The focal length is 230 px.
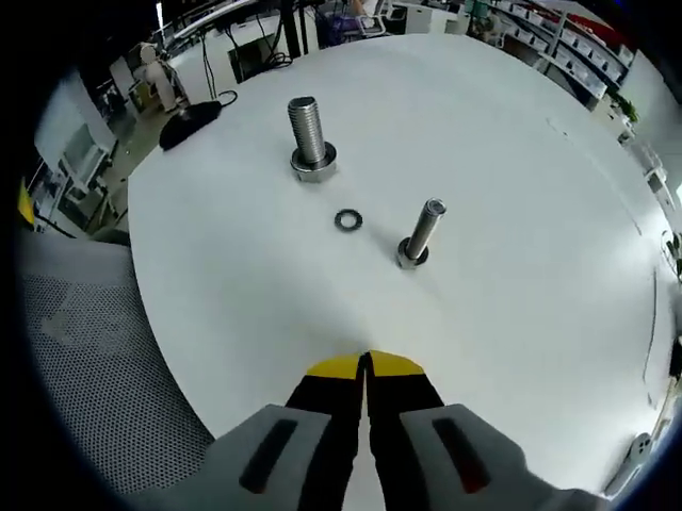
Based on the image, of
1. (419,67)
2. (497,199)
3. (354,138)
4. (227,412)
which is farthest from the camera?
(419,67)

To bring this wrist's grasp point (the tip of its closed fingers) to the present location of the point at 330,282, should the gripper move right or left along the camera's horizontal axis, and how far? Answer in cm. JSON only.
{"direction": "left", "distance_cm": 2.6}

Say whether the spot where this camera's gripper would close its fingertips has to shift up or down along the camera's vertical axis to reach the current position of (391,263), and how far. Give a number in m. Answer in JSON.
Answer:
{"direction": "up", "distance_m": 0.047}

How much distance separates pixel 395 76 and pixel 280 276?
12.09 inches

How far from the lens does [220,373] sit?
0.12m

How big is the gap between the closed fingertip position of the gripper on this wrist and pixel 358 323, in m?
0.01

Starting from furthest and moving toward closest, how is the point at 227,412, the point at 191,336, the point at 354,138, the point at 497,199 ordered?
the point at 354,138, the point at 497,199, the point at 191,336, the point at 227,412

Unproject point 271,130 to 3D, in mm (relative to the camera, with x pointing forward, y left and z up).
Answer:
(202, 89, 130)

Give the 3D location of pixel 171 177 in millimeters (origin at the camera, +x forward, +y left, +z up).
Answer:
(194, 225, 91)

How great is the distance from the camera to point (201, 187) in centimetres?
17.9

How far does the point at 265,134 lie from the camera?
0.656 ft

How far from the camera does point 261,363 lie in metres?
0.12

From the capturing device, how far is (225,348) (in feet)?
0.41

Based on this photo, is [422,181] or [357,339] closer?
[357,339]

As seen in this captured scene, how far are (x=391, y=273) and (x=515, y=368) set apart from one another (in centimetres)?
11.5

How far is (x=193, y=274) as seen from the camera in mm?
145

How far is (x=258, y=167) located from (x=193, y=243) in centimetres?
9.0

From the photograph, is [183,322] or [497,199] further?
[497,199]

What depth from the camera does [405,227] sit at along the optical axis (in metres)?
0.15

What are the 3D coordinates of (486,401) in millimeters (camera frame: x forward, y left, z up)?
(101, -87, -99)

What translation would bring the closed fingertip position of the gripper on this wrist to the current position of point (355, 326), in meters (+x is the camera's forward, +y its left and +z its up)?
(0.000, 0.010, 0.010)

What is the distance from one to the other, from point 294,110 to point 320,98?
0.15m

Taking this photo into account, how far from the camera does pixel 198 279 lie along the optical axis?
14.3cm

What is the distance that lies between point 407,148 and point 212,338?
220mm

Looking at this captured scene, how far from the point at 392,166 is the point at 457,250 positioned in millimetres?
85

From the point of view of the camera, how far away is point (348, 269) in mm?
141
